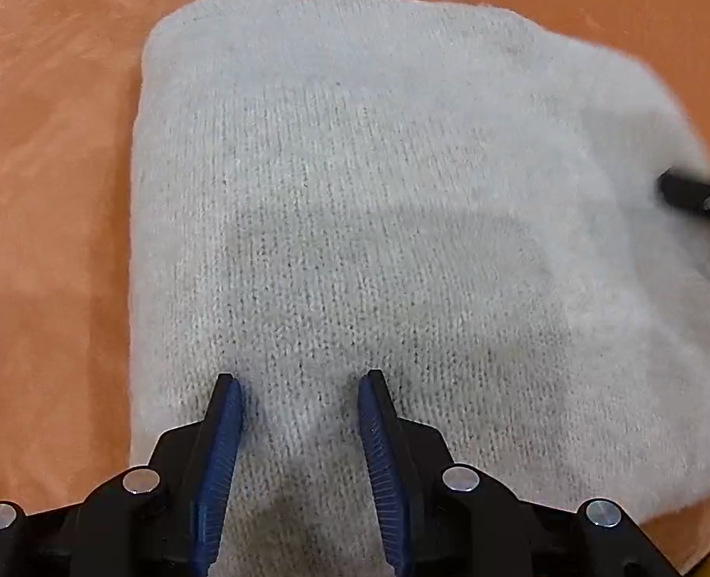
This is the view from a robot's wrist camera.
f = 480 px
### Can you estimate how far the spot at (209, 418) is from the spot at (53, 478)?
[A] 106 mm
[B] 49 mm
[A]

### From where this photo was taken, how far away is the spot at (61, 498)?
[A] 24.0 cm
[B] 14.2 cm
[B]

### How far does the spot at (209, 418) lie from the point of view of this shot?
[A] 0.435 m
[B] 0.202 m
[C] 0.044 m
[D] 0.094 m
[D]

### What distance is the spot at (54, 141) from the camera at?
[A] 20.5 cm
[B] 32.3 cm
[A]

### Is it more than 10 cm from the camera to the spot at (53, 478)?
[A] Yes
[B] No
[A]

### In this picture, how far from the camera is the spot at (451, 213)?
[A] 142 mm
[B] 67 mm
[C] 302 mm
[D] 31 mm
[A]

